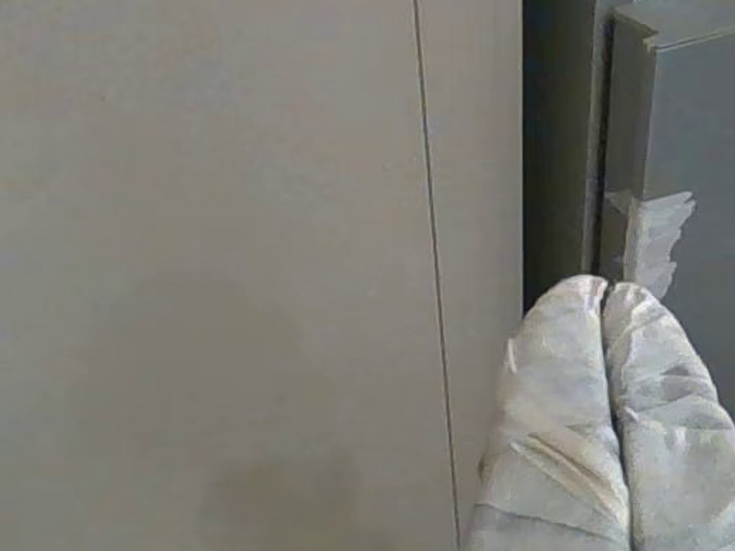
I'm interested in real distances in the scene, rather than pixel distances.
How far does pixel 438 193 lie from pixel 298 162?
9.9 cm

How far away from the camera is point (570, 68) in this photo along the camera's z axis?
561 mm

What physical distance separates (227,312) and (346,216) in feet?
0.284

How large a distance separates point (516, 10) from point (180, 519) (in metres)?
0.380

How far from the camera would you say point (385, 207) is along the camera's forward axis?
55.4 cm

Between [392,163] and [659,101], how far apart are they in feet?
0.508

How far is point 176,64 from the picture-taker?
45.4 centimetres

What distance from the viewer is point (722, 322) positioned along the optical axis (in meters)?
0.648

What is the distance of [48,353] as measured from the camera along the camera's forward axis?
0.506 m

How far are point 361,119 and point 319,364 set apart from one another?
16.5 cm

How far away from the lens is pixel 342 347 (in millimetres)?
598

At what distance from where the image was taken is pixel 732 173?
56.7 cm

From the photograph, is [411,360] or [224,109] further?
[411,360]

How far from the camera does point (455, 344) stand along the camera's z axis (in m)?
0.648

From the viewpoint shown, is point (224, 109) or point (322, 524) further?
point (322, 524)

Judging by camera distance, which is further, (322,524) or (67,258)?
(322,524)

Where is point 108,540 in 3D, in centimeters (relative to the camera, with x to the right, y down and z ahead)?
(-16.0, 16.6, 59.5)

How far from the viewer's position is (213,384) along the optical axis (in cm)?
56.6

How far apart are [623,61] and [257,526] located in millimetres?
395

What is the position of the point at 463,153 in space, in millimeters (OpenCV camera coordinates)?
(59, -73, 561)

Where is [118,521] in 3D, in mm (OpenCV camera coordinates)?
(-152, 153, 590)
